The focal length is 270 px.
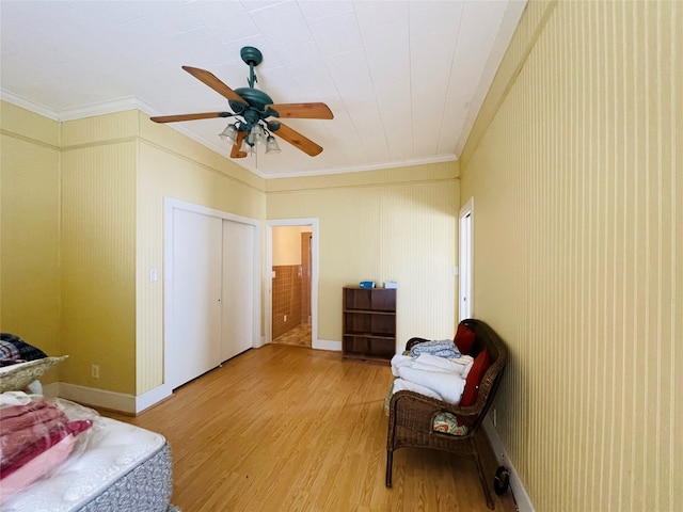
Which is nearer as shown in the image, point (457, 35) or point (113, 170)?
point (457, 35)

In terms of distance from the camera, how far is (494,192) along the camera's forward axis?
6.64 ft

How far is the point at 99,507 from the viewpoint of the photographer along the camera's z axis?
2.73 feet

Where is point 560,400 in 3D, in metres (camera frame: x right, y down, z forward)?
(0.91, 0.60, 1.12)

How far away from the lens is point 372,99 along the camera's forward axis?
2334 mm

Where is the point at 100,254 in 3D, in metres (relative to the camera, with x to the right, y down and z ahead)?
(-2.23, -0.01, 2.51)

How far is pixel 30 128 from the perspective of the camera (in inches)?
95.0

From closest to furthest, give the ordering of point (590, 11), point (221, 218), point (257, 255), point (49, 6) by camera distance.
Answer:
point (590, 11) → point (49, 6) → point (221, 218) → point (257, 255)

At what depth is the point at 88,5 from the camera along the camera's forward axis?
148 centimetres

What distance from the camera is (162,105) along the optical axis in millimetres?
2424

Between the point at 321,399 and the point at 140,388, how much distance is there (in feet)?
5.46

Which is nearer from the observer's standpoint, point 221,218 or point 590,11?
point 590,11

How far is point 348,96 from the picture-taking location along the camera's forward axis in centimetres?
229

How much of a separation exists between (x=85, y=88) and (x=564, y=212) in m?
3.41

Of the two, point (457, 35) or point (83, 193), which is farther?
point (83, 193)

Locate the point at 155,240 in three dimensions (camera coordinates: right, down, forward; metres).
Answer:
(-1.80, -0.15, 2.62)

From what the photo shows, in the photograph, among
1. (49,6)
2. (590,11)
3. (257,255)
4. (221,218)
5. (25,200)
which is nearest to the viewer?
(590,11)

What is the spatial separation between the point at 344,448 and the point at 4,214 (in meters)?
3.37

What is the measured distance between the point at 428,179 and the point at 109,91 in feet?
11.5

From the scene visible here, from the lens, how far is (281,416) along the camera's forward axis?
240 cm

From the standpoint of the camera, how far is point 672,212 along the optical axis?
2.09 feet

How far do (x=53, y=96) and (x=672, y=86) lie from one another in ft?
12.4

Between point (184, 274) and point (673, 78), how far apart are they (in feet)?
11.5
